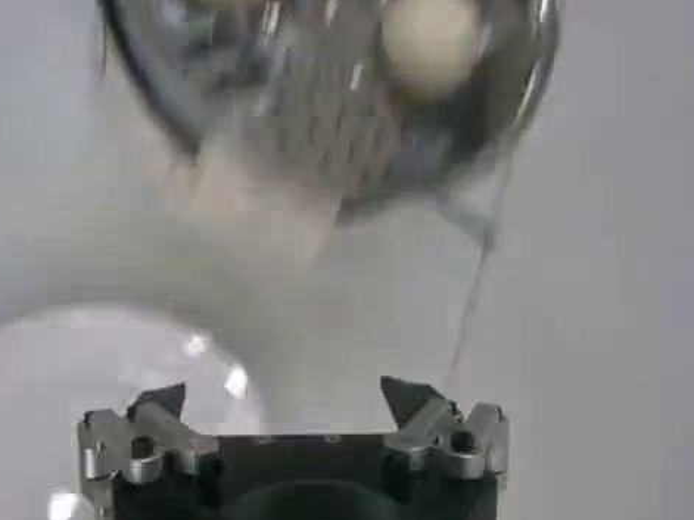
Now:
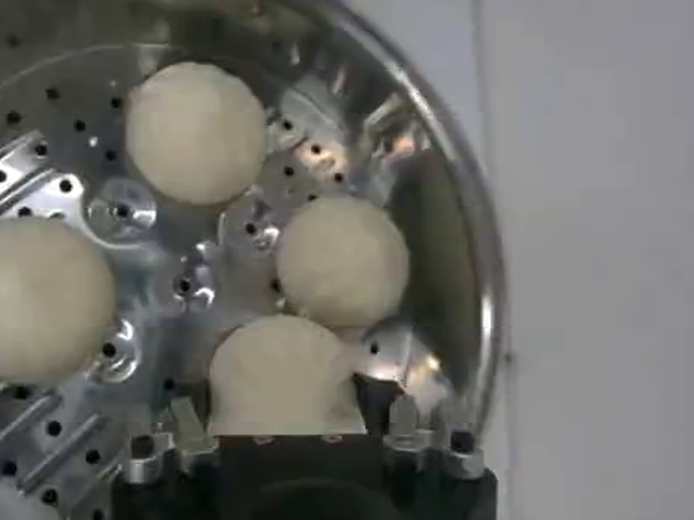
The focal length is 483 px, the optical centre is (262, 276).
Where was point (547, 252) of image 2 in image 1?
[542, 187]
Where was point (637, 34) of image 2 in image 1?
[677, 42]
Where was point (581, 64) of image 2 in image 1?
[626, 47]
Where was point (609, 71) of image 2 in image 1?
[644, 62]
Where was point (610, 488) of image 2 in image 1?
[520, 383]
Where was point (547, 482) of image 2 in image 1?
[478, 356]
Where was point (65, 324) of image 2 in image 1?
out of view
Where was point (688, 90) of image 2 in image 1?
out of view
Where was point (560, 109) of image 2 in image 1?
[595, 79]
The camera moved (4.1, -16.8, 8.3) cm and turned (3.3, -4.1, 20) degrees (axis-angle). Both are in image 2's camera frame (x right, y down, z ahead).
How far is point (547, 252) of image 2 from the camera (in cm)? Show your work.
Same point in image 1: (542, 187)
Lens distortion: small
Corrected for the turn = (542, 187) rotated by (-3.3, 4.1, -20) degrees = (540, 113)
Disparity in y = 113 - 252 = -139 px
Pixels from centre = 113 - 276 = -163 px
Depth = (focal length * move down - pixels from centre * move ahead) / disparity = (483 * (-16.8) - (-163) * 8.3) / (-139) = (-8114.4 - (-1352.9)) / (-139) = -6761.5 / (-139) = 48.6 cm
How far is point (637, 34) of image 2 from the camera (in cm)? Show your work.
Same point in image 1: (677, 42)
Lens distortion: small
Corrected for the turn = (677, 42) rotated by (-3.3, 4.1, -20) degrees = (618, -73)
Disparity in y = -73 - 34 = -107 px
Pixels from centre = -73 - 276 = -349 px
Depth = (focal length * move down - pixels from centre * move ahead) / disparity = (483 * (-16.8) - (-349) * 8.3) / (-107) = (-8114.4 - (-2896.7)) / (-107) = -5217.7 / (-107) = 48.8 cm
